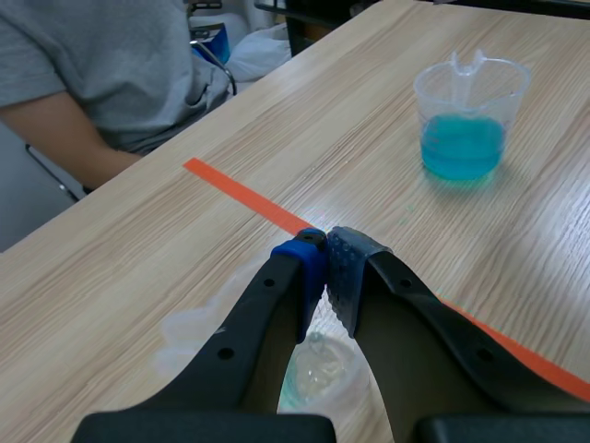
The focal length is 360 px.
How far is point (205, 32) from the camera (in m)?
2.066
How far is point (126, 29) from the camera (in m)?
0.627
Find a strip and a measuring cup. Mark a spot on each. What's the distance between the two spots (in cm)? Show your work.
Strip: pixel (251, 198), depth ≈ 38.7 cm
Measuring cup: pixel (470, 133), depth ≈ 30.9 cm
Offset in the image plane ≈ 20.5 cm
Depth offset = 38.7 − 30.9 = 7.8 cm
Total distance = √(offset in the image plane² + depth offset²) = √(20.5² + 7.8²) = 21.9 cm
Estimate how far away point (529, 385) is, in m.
0.052
